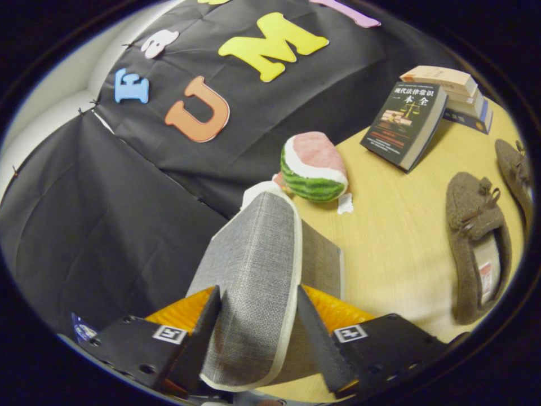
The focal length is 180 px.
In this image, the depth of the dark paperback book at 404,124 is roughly 0.276 m.
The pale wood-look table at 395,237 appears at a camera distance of 0.240 m.
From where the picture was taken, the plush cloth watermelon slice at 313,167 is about 0.374 m away.
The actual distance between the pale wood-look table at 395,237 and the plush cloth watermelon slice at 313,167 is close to 0.229 m.
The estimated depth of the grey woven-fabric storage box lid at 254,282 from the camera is 0.121 m.
